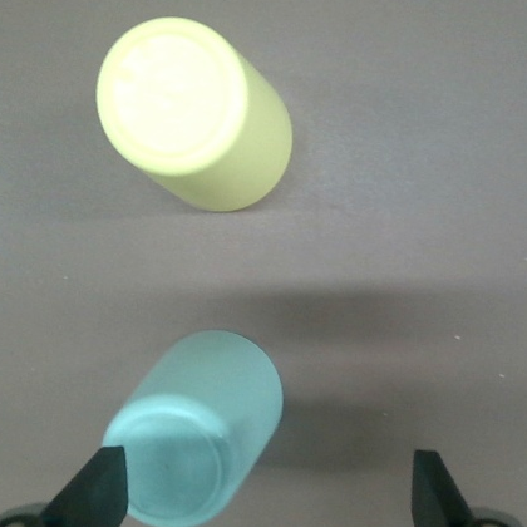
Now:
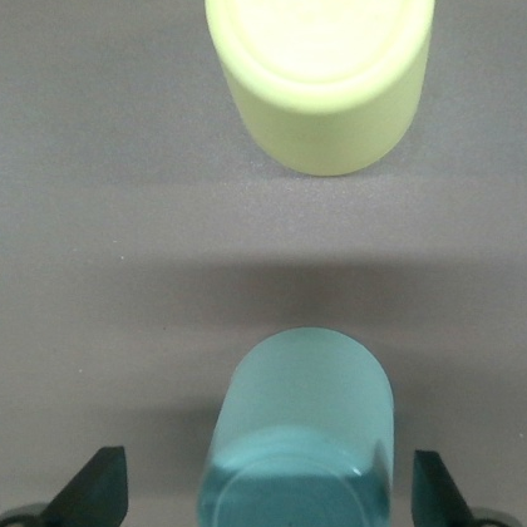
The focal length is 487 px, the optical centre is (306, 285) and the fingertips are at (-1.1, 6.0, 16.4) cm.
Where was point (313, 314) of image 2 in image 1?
[214, 320]
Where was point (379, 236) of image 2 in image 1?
[264, 257]
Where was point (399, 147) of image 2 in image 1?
[277, 188]
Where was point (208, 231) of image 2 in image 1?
[132, 255]
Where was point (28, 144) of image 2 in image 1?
out of view
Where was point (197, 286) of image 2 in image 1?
[124, 299]
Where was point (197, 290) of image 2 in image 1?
[125, 302]
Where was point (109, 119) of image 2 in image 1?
[54, 169]
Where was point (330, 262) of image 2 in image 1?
[226, 279]
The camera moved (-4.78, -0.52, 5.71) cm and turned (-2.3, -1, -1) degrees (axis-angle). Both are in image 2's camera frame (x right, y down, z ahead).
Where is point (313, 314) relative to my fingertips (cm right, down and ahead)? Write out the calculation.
In image 1: (214, 320)
Lens distortion: small
With the camera's turn undone = (214, 320) rotated by (2.3, 1, 1) degrees = (223, 299)
Shift in x = 223 - 313 = -90 px
Pixels from centre = 223 - 306 = -83 px
Depth = (focal length · move right - pixels from centre · move ahead) / shift = (487 · (-4.78) - (-83) · 5.71) / (-90) = (-2327.86 - (-473.93)) / (-90) = -1853.93 / (-90) = 20.6 cm
Right of the camera = (x - centre x) · depth / focal length = (313 - 306) · 20.6 / 487 = 0.3 cm
Down from the camera = (y - centre y) · depth / focal length = (314 - 285) · 20.6 / 487 = 1.2 cm
Offset = (right, down, depth) - fingertips = (0.3, 1.2, 20.6) - (-1.1, 6.0, 16.4) = (1.4, -4.8, 4.2) cm
Is that point where the fingertips would close? no
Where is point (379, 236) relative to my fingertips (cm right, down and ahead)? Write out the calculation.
In image 1: (264, 257)
Lens distortion: small
With the camera's turn undone = (264, 257) rotated by (2.3, 1, 1) degrees = (273, 237)
Shift in x = 273 - 379 = -106 px
Pixels from centre = 273 - 306 = -33 px
Depth = (focal length · move right - pixels from centre · move ahead) / shift = (487 · (-4.78) - (-33) · 5.71) / (-106) = (-2327.86 - (-188.43)) / (-106) = -2139.43 / (-106) = 20.2 cm
Right of the camera = (x - centre x) · depth / focal length = (379 - 306) · 20.2 / 487 = 3.0 cm
Down from the camera = (y - centre y) · depth / focal length = (236 - 285) · 20.2 / 487 = -2.0 cm
Offset = (right, down, depth) - fingertips = (3.0, -2.0, 20.2) - (-1.1, 6.0, 16.4) = (4.1, -8.0, 3.8) cm
Is that point where the fingertips would close? no
